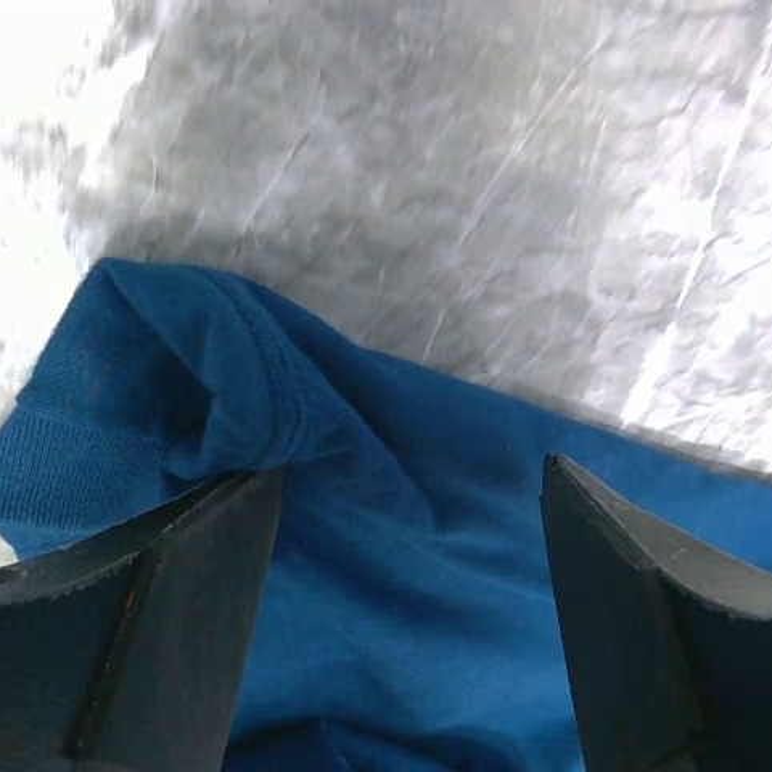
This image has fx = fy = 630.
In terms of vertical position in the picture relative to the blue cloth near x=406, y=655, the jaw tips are further up.
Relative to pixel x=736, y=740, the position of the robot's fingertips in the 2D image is higher.
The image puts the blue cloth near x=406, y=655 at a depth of 7.6 inches.
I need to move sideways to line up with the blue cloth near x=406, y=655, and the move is 0.1 inches to the left.
